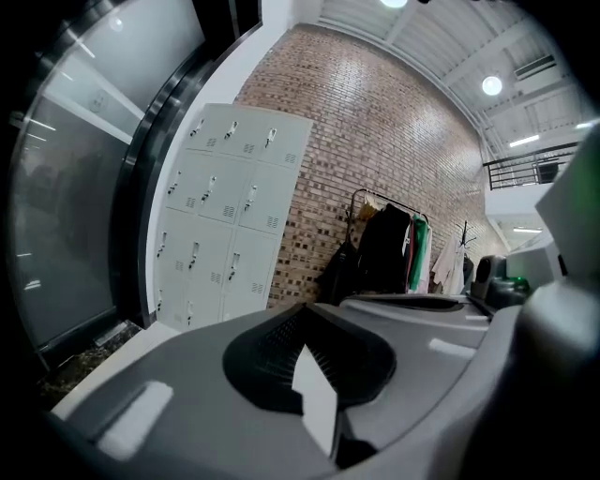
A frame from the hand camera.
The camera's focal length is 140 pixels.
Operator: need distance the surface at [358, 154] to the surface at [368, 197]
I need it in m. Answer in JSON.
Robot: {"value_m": 0.63}
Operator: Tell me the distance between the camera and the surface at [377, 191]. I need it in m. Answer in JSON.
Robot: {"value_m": 1.43}
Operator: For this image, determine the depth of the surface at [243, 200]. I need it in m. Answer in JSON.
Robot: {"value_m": 0.85}
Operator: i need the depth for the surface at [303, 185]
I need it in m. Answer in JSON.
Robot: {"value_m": 1.32}
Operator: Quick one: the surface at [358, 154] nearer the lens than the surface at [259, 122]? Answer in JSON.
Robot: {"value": false}
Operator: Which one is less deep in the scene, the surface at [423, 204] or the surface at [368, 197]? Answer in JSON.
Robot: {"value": "surface at [368, 197]"}
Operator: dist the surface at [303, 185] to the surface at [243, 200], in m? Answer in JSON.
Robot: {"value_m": 0.66}
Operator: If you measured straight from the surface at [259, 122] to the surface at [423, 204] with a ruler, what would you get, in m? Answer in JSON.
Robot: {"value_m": 2.14}
